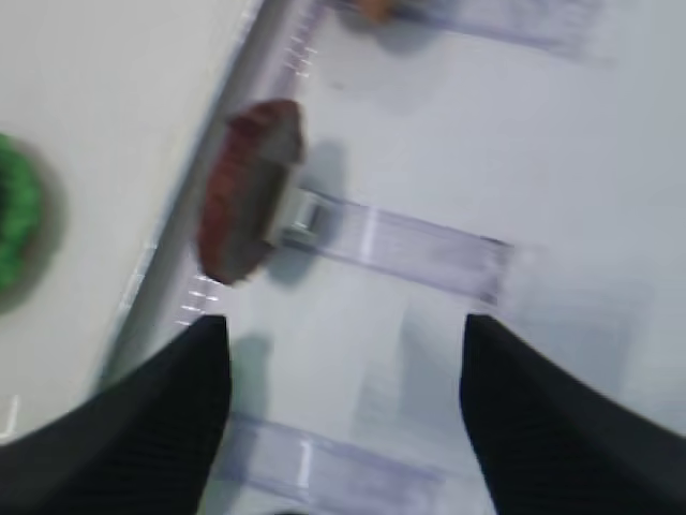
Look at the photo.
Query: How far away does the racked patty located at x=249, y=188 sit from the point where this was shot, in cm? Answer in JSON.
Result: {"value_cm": 21.0}
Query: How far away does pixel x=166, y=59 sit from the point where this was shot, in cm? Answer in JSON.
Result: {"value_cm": 31.4}
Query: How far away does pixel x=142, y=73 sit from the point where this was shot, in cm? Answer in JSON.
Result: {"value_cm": 31.4}
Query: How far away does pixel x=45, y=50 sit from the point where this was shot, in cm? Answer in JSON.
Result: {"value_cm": 32.4}
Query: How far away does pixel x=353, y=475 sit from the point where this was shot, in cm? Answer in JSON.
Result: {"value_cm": 27.0}
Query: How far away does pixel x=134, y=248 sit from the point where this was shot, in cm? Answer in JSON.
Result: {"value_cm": 29.7}
